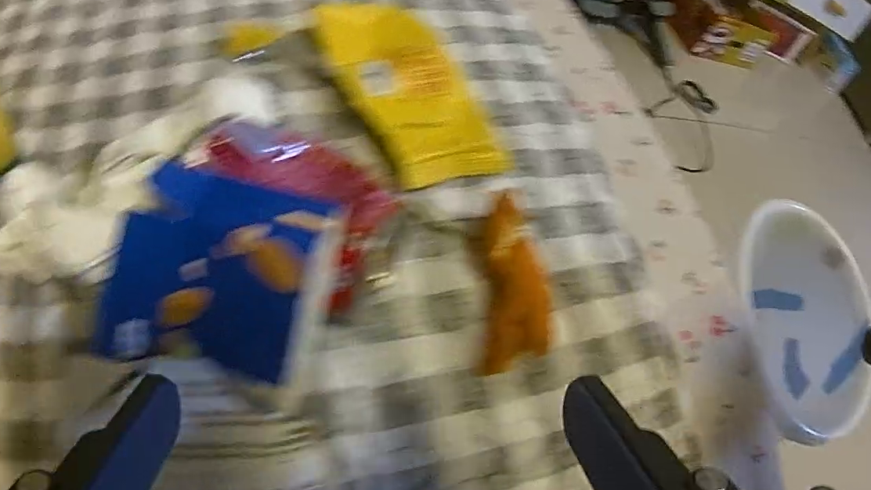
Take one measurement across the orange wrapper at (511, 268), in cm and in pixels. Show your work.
Real size ≈ 6.6 cm
Opposite edges: (507, 193), (517, 360)
Size in the image = √((517 - 507)² + (360 - 193)²) = 167 px
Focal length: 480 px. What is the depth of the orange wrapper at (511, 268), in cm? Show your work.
Distance = focal length × real size / size in the image = 480 × 6.6 / 167 = 19.0 cm
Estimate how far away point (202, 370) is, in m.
0.138
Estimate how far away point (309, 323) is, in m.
0.139
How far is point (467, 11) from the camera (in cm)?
28.1
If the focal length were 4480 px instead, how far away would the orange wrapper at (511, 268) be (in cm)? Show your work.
Distance = focal length × real size / size in the image = 4480 × 6.6 / 167 = 177.1 cm
